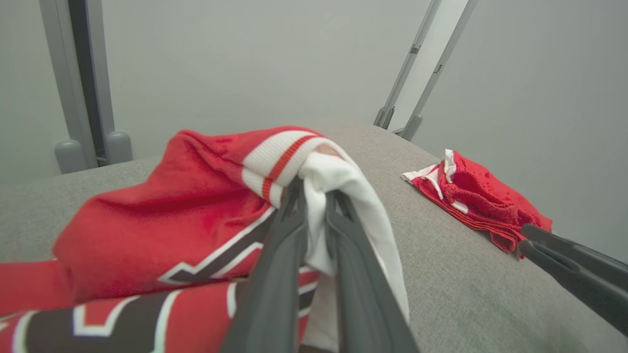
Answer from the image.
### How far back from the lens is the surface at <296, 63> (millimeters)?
664 millimeters.

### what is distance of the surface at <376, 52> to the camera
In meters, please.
0.829 meters.

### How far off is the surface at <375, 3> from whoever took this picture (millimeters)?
708 millimeters.

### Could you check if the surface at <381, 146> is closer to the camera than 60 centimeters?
Yes.

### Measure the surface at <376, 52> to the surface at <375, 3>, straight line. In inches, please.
6.0 inches.

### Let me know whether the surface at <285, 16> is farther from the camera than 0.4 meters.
Yes.

